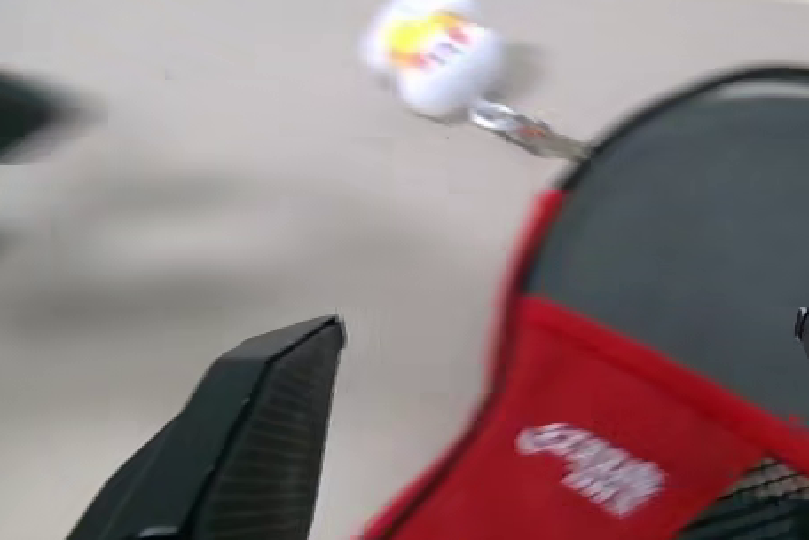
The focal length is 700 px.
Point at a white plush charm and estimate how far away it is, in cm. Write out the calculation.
Location: (428, 47)
Opposite edges: (388, 3), (483, 97)
Size in the image = sqrt((483 - 388)**2 + (97 - 3)**2) = 134 px
Actual size ~ 6.3 cm
Depth = focal length * actual size / size in the image = 700 * 6.3 / 134 = 32.9 cm
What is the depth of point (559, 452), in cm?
18.7
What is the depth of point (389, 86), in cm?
35.4
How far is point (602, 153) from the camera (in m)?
0.27
